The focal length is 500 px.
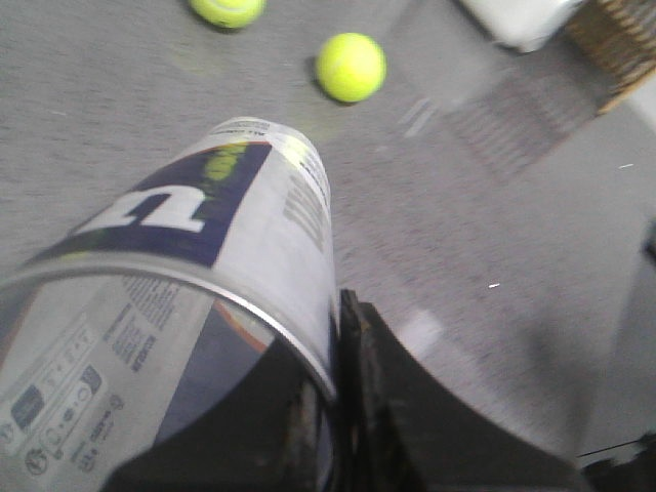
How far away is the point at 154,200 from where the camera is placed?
118 millimetres

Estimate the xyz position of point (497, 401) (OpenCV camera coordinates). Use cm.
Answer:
(13.1, 13.8, 39.2)

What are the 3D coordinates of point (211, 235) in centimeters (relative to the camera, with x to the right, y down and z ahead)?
(-2.5, 0.2, 10.5)

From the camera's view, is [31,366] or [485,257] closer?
[31,366]

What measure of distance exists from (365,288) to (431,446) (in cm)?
32.4

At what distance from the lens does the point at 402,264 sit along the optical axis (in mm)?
425

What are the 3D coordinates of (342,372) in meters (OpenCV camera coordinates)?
(0.003, 0.031, 0.105)

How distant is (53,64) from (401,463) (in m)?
0.389

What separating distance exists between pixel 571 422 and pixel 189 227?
0.420 m

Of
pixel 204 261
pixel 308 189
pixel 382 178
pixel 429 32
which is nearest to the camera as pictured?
pixel 204 261

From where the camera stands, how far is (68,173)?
32.0 cm

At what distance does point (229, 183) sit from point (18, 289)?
5.7cm

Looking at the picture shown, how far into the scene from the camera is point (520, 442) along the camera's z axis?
0.067 m

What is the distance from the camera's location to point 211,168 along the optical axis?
14.7 centimetres

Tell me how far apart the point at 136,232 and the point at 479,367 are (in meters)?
0.358

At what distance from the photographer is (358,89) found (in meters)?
0.506

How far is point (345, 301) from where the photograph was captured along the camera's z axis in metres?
0.125

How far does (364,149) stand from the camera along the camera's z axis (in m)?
0.491

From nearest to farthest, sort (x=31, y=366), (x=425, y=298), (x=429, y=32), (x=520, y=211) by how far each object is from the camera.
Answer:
1. (x=31, y=366)
2. (x=425, y=298)
3. (x=520, y=211)
4. (x=429, y=32)

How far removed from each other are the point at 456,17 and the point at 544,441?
2.164 feet

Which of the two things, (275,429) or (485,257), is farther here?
(485,257)

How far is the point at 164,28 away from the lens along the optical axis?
0.443 m
